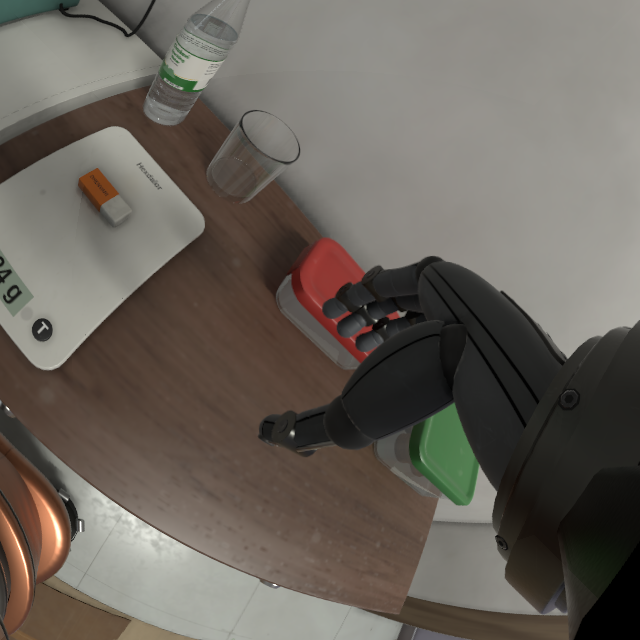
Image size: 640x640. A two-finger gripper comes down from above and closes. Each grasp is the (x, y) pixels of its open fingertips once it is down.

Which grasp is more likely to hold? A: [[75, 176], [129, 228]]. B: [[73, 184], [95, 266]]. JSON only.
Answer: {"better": "A", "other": "slips"}

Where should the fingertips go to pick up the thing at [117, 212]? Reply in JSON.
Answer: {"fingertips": [[85, 211], [121, 188]]}

